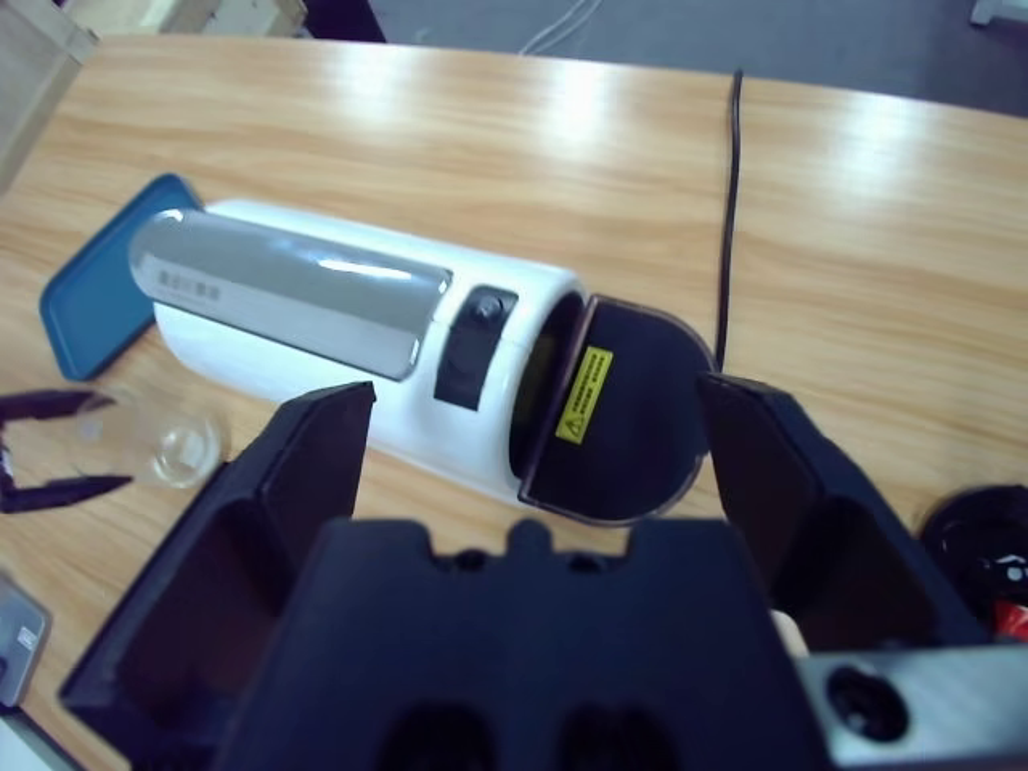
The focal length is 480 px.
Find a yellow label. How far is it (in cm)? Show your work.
Pixel: (583, 397)
Opposite edges: (568, 439), (601, 349)
Size in pixels = √((601 − 568)² + (439 − 349)²) = 96 px
Actual size ≈ 4.5 cm
Depth = focal length × actual size ÷ size in pixels = 480 × 4.5 ÷ 96 = 22.5 cm
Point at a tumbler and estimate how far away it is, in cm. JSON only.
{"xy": [179, 452], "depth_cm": 47.2}
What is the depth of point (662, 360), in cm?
21.4
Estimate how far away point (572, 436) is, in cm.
21.6
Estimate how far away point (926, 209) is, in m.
0.365
